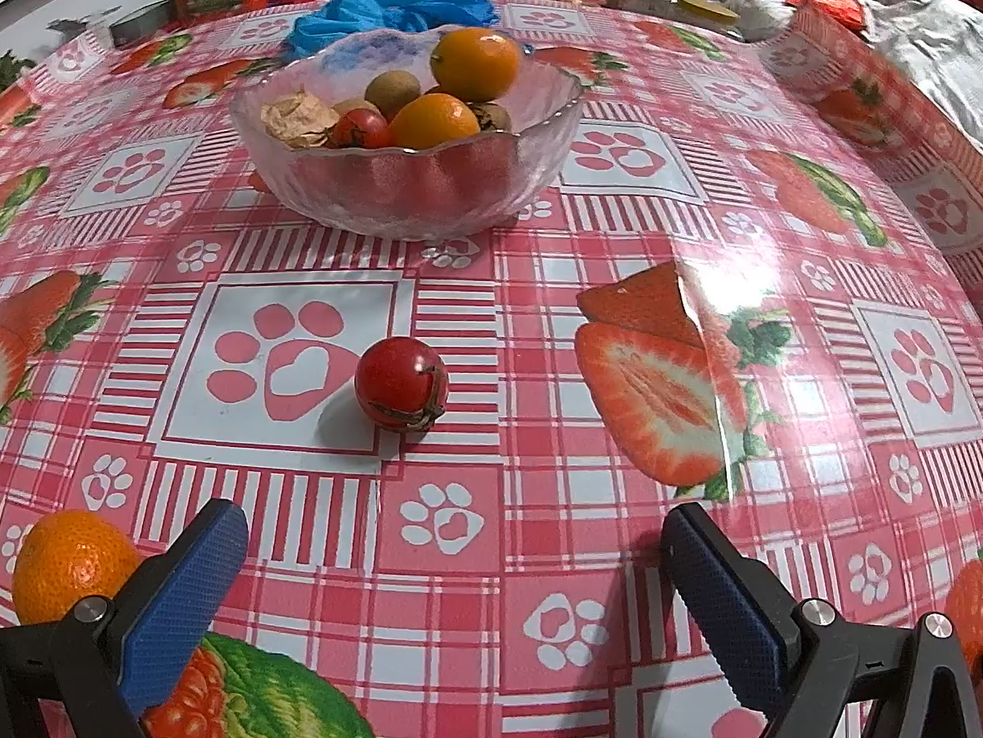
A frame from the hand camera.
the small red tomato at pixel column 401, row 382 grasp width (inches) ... 0.9
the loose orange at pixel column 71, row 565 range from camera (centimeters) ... 7.6
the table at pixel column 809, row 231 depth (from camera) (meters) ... 0.188
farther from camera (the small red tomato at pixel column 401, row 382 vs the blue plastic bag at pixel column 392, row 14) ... blue plastic bag
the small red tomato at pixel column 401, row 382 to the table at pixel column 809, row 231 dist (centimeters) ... 20.9
